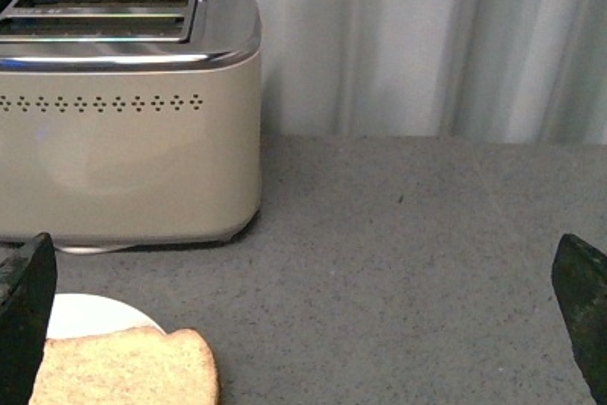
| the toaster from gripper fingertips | 343 mm |
